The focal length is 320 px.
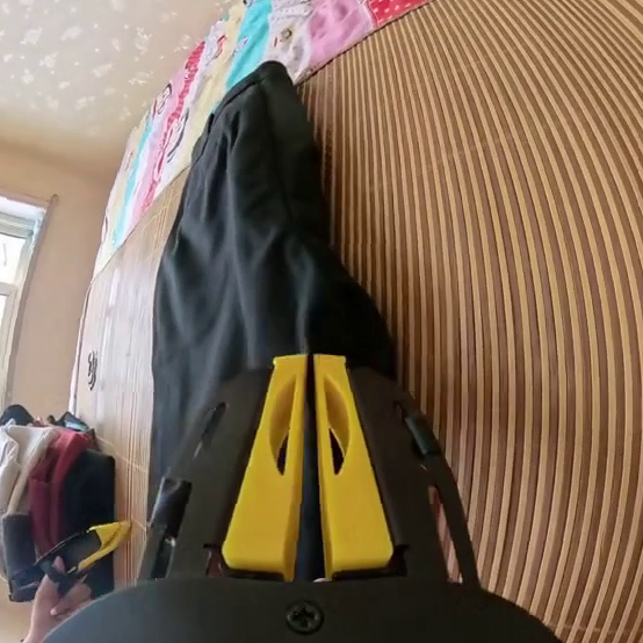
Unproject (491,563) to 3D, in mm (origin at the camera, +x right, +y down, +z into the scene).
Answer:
(72, 95, 98)

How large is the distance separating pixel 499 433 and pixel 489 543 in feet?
0.152

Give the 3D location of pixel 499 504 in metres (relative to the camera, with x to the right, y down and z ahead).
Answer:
(0.073, 0.070, 0.105)

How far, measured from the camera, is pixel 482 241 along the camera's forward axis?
13.7 cm

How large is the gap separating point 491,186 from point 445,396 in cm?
10.1

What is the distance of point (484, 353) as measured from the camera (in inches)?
4.96

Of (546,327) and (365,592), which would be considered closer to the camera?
(365,592)

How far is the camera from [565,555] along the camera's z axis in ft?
0.269

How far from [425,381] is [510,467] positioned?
52 millimetres

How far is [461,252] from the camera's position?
0.142 metres

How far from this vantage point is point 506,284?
0.414 ft

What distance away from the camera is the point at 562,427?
0.324 feet

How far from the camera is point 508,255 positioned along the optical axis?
12.8 centimetres

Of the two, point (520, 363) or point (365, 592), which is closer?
point (365, 592)

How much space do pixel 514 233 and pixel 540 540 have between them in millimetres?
126

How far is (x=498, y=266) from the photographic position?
0.130 m

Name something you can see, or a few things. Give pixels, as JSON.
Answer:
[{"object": "mat", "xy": [583, 264]}]
